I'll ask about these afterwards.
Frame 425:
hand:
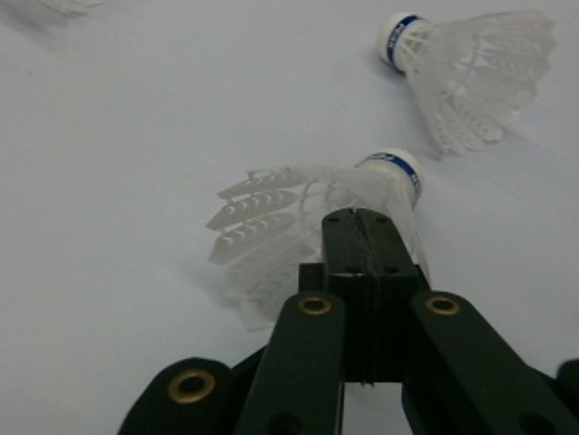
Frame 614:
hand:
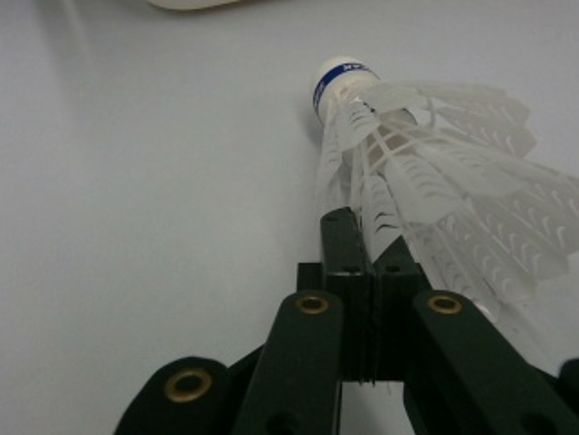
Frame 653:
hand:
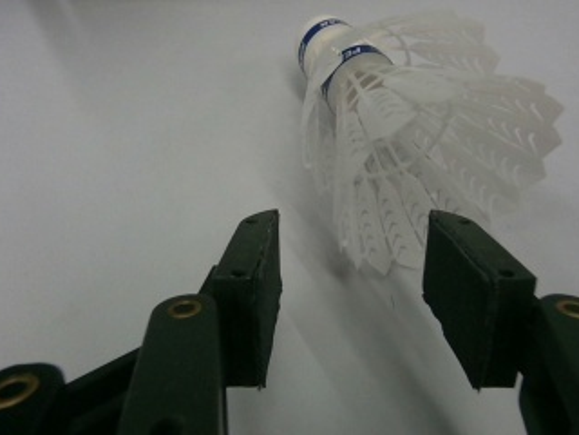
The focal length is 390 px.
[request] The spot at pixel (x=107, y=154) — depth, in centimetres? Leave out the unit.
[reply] 14.9
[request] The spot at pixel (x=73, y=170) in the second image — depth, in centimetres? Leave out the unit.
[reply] 14.5
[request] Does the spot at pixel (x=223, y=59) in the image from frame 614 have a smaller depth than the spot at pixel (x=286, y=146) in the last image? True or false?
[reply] False
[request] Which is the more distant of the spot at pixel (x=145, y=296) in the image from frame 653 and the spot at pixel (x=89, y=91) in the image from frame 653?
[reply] spot at pixel (x=89, y=91) in the image from frame 653
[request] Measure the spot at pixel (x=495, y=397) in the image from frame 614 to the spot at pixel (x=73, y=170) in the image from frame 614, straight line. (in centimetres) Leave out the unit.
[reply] 14.7
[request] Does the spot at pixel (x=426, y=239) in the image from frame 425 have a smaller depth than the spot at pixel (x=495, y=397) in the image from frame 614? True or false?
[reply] False
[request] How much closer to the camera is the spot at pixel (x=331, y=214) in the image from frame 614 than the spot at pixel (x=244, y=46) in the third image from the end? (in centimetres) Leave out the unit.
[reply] 9.9
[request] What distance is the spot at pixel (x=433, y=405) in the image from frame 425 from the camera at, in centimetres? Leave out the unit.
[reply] 6.2
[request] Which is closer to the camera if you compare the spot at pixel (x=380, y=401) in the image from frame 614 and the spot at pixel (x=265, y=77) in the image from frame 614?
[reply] spot at pixel (x=380, y=401) in the image from frame 614
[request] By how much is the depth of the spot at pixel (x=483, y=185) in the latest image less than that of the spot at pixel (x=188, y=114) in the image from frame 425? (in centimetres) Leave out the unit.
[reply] 5.3
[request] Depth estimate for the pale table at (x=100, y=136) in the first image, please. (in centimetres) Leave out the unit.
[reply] 15.9
